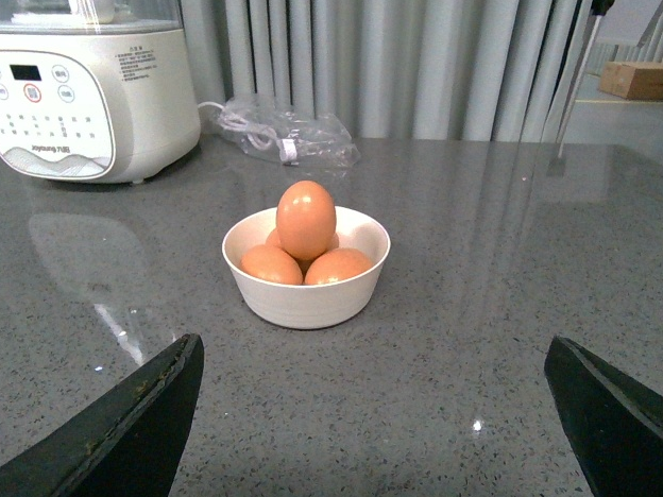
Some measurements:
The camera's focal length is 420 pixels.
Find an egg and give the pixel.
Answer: (306, 219)
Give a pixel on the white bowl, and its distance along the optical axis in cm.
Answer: (306, 302), 27 centimeters
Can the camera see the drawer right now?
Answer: No
